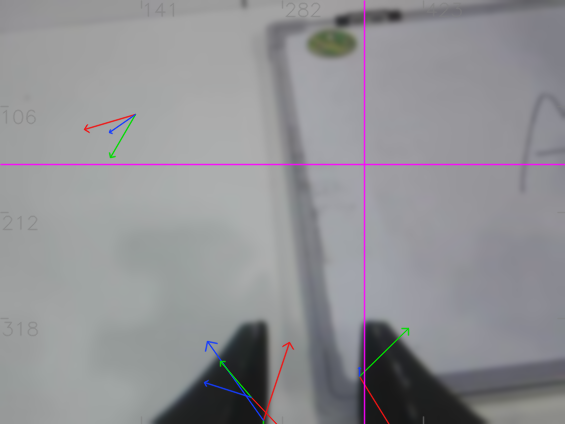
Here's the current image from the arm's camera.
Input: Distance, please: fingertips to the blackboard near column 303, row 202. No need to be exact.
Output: The distance separating the blackboard near column 303, row 202 from the fingertips is 293 mm.
